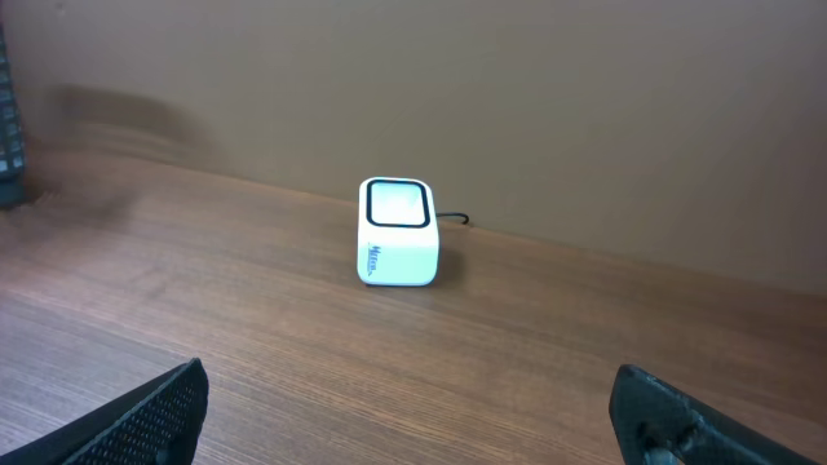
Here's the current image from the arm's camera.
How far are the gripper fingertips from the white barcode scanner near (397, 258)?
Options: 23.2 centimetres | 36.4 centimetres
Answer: 36.4 centimetres
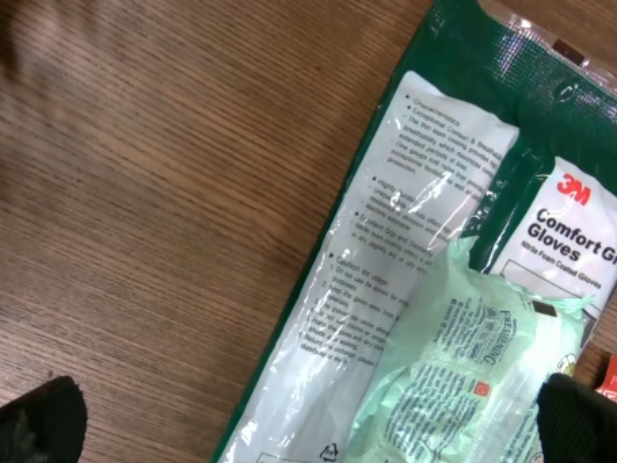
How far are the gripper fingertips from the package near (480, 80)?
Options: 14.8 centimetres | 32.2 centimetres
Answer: 14.8 centimetres
